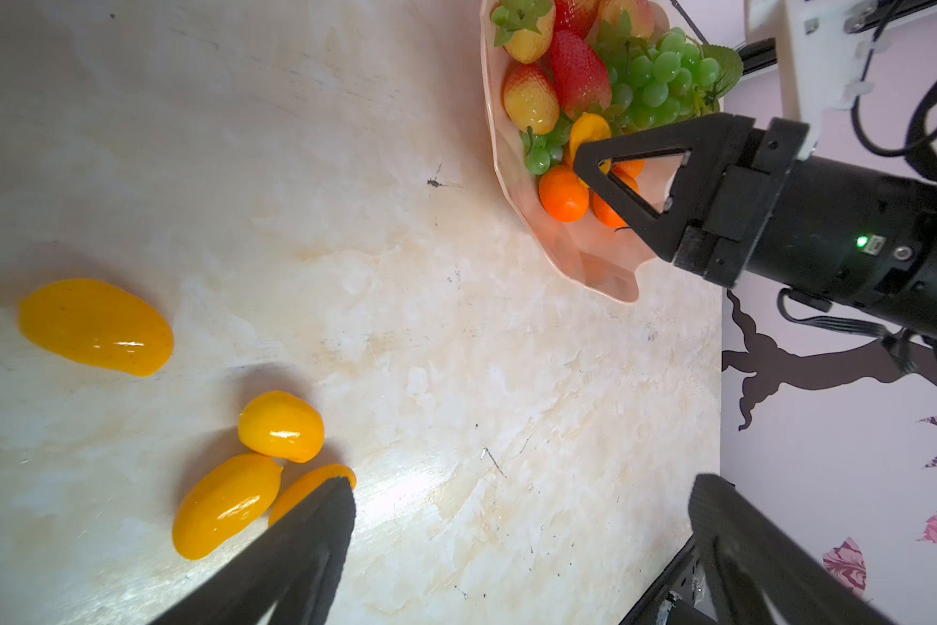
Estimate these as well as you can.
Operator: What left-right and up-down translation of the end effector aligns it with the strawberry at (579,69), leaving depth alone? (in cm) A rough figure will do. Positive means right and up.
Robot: +4, +11
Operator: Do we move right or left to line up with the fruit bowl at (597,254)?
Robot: right
